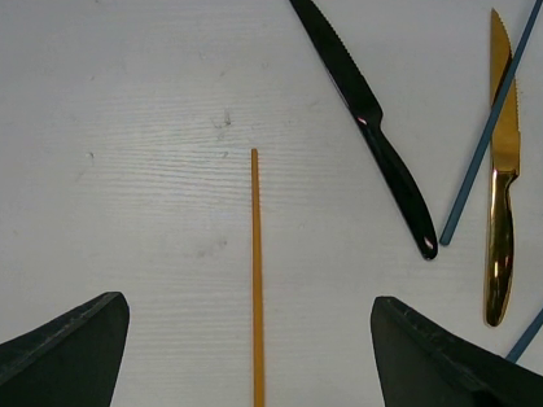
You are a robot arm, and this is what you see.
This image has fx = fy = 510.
With y measured upward from the image's bottom edge, which of the loose chopstick at (257, 292) or the black knife at (369, 123) comes first when sorting by y ascending?
The loose chopstick.
Someone behind the camera has a finger on the black knife at (369, 123). Should I tell them to slide it right or left to reach the loose chopstick at (257, 292)?
Left.
Seen from the camera, is the motion left or right when the hand shifts sideways from where the black knife at (369, 123) is to where the loose chopstick at (257, 292) is?
Left.
